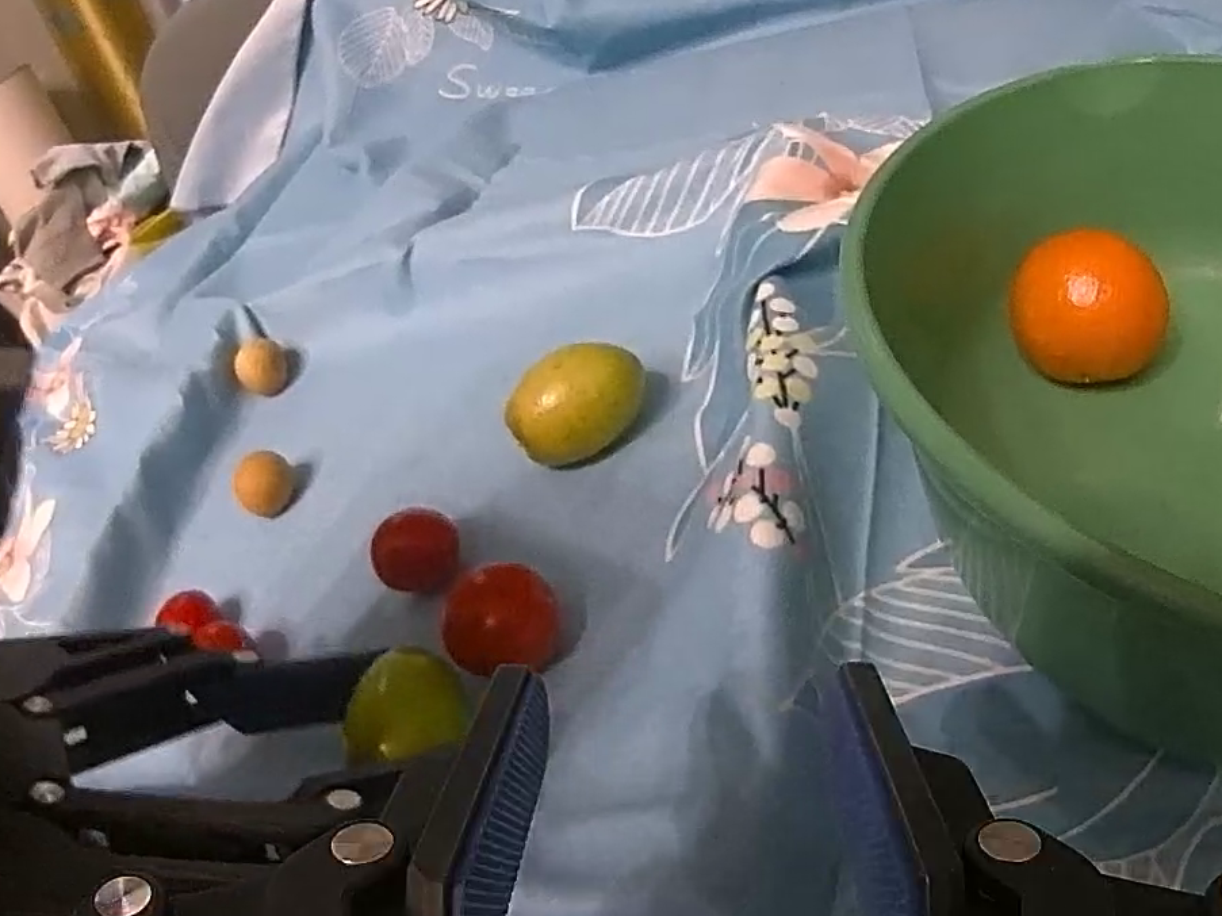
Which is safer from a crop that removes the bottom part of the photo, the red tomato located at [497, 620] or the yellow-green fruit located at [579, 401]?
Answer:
the yellow-green fruit
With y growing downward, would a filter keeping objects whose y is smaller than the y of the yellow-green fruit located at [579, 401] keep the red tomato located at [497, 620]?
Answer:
no
